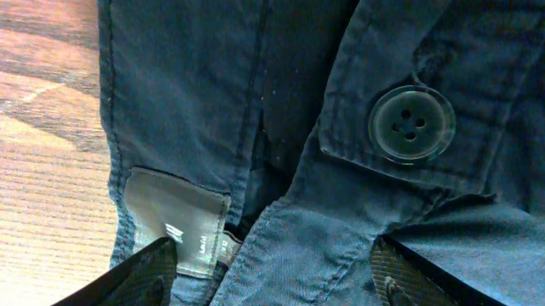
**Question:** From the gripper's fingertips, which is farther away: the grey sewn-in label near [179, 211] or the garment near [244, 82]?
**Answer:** garment

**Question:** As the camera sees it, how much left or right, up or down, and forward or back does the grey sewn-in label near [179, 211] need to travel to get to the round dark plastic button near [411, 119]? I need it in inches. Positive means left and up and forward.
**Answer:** -2.5, +1.0, -0.7

